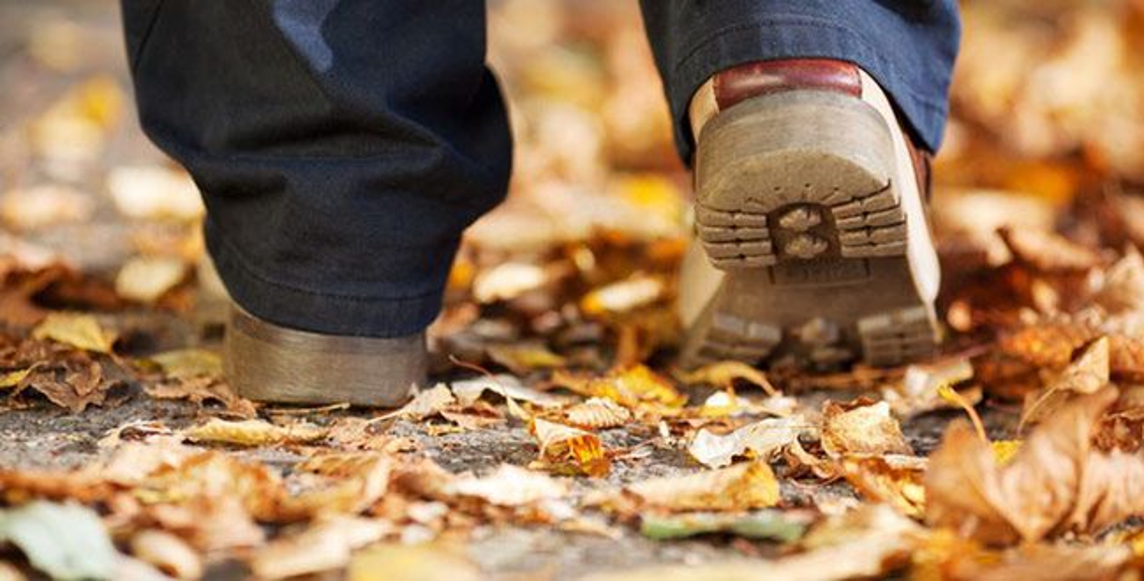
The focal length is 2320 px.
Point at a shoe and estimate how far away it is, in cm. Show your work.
Position in the image: (806, 222)
Endpoints: (785, 60), (827, 367)
Apparent size = sqrt((827 - 785)**2 + (367 - 60)**2) = 310 px
Physical size ~ 12.4 cm
Depth = focal length * physical size / apparent size = 2320 * 12.4 / 310 = 92.8 cm
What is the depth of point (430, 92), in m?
0.967
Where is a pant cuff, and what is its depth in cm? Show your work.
Position in the image: (802, 48)
Endpoints: (683, 58), (947, 83)
Apparent size = sqrt((947 - 683)**2 + (83 - 58)**2) = 265 px
Physical size ~ 10.5 cm
Depth = focal length * physical size / apparent size = 2320 * 10.5 / 265 = 91.9 cm
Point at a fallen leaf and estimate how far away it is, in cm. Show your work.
Position in the image: (725, 525)
Endpoints: (640, 525), (806, 525)
Apparent size = 806 - 640 = 166 px
Physical size ~ 5.8 cm
Depth = focal length * physical size / apparent size = 2320 * 5.8 / 166 = 81.1 cm
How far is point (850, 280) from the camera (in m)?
0.988
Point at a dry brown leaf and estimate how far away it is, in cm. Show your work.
Position in the image: (713, 490)
Endpoints: (630, 492), (778, 485)
Apparent size = sqrt((778 - 630)**2 + (492 - 485)**2) = 148 px
Physical size ~ 5.4 cm
Depth = focal length * physical size / apparent size = 2320 * 5.4 / 148 = 84.6 cm
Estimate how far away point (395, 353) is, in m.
0.977
